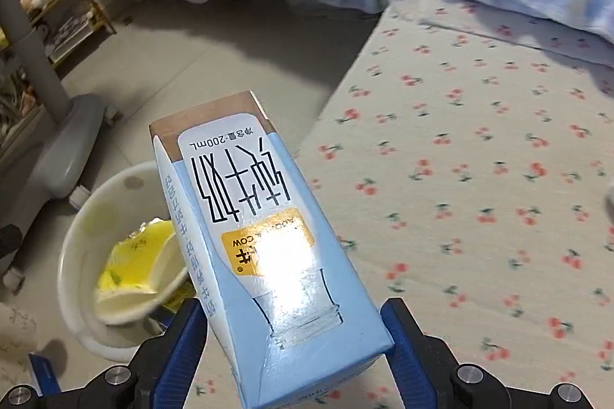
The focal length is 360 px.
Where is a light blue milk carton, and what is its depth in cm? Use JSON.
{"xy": [290, 312], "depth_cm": 9.9}
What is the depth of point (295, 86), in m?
0.774
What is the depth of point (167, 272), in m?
0.318
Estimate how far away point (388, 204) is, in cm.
23.4
